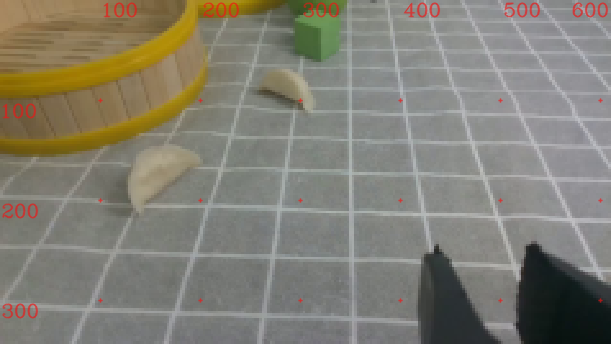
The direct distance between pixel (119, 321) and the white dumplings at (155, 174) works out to 99 millimetres.
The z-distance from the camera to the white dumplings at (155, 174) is 287 millimetres.
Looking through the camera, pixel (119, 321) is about 225 millimetres away.
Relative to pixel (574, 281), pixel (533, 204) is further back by 184 millimetres.
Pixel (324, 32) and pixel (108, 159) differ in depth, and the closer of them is pixel (108, 159).
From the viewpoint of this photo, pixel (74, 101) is 311 millimetres away.
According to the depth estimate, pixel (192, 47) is 361 millimetres from the camera.
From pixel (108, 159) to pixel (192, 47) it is 114 millimetres.
